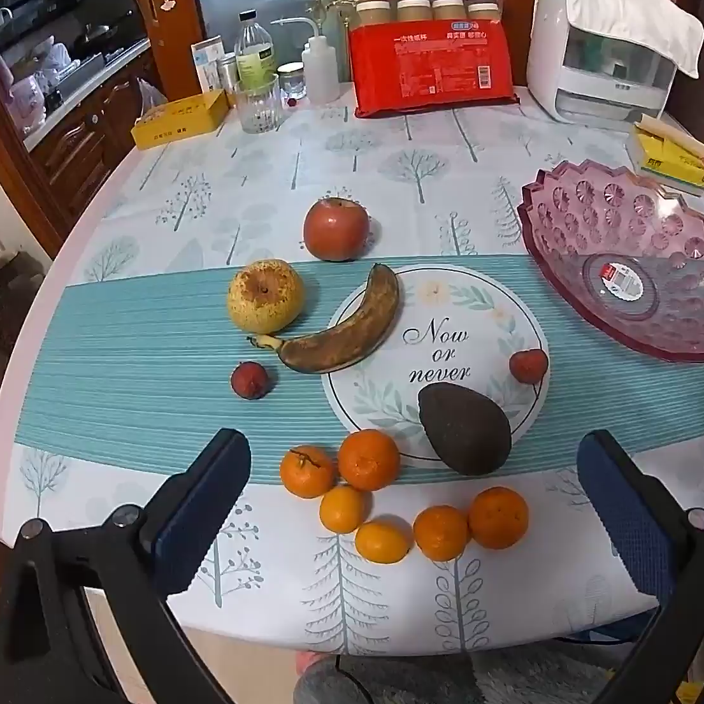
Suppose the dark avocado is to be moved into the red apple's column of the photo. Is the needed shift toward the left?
yes

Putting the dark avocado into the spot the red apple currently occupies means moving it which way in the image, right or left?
left

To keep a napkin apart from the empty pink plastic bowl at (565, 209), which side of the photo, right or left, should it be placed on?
left

